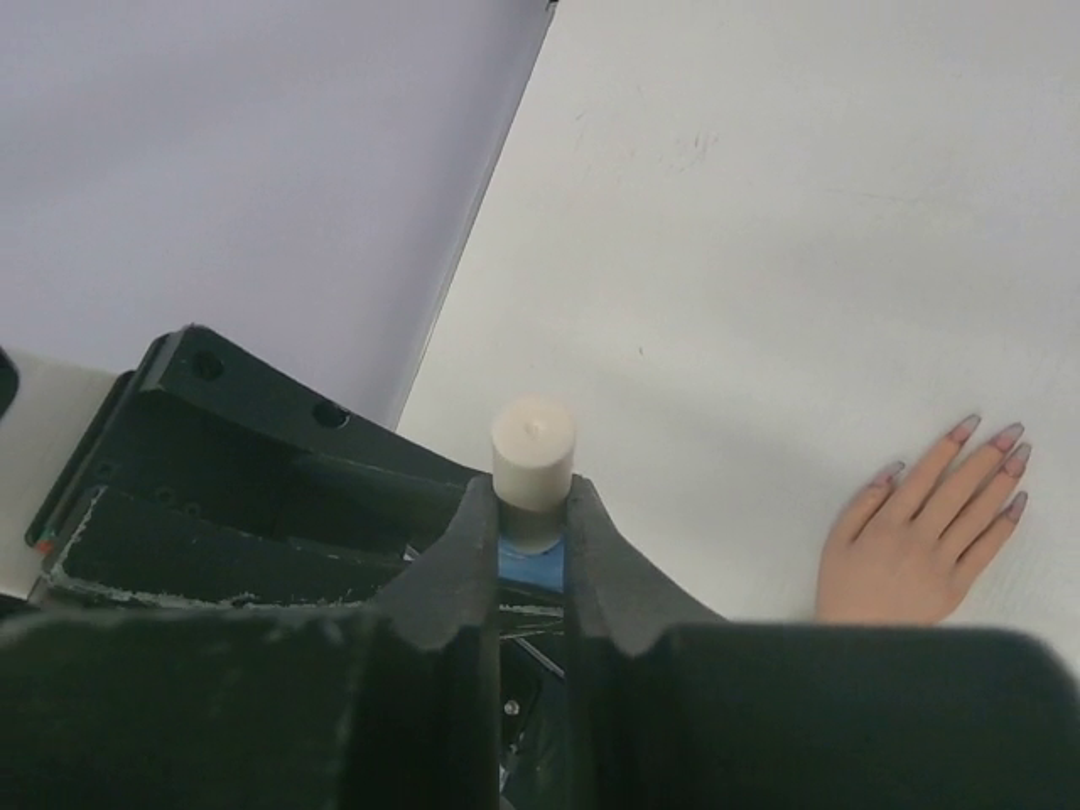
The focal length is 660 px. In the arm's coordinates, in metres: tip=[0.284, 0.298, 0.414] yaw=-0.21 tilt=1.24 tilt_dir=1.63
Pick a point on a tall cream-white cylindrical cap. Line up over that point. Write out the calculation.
Tall cream-white cylindrical cap: pixel (534, 434)
Spot straight below the gripper: (883, 554)
Gap right in the image ≈ 0.021 m (as if seen from straight overhead; perspective puts the point's pixel left of the landing spot)
Gap up in the image ≈ 0.004 m
Image right, in the arm's axes = (cos(yaw), sin(yaw)) = (cos(-0.21), sin(-0.21)) = (0.978, -0.208)
Image up, in the arm's axes = (-sin(yaw), cos(yaw)) = (0.208, 0.978)
Move = gap right × image right + gap up × image up = 0.021 × (0.978, -0.208) + 0.004 × (0.208, 0.978) = (0.021, 0.000) m
New position = tip + move = (0.284, 0.298) + (0.021, 0.000) = (0.305, 0.298) m
Length of the move = √(0.021² + 0.000²) = 0.021 m
Lined up before the move (within 0.02 m)? 0.021 ≥ 0.02, so no
